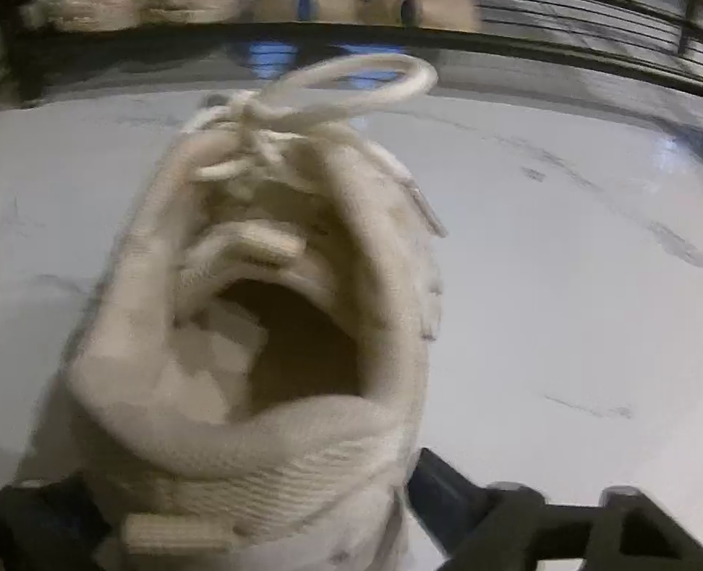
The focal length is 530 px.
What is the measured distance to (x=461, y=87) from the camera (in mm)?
432

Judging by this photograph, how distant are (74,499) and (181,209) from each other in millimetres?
77

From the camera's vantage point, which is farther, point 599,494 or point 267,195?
point 599,494

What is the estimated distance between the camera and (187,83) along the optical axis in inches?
16.90

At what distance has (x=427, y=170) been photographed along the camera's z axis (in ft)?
1.088

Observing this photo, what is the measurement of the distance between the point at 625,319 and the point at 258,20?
0.363 m

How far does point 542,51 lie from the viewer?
38.5 cm

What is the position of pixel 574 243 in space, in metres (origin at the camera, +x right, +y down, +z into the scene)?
(0.128, -0.025, 0.290)

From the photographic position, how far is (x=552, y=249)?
0.284 meters

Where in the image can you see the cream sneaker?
[268, 363]

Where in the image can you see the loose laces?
[325,89]

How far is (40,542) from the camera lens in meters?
0.062

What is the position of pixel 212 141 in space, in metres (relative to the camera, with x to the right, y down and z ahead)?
(-0.036, -0.039, 0.138)

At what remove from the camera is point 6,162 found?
34.5cm

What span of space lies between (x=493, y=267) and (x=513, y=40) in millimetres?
224

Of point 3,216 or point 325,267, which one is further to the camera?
point 3,216

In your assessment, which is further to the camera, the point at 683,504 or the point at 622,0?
the point at 622,0

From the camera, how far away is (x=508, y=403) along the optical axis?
0.696 ft

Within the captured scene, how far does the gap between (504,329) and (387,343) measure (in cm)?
14.6
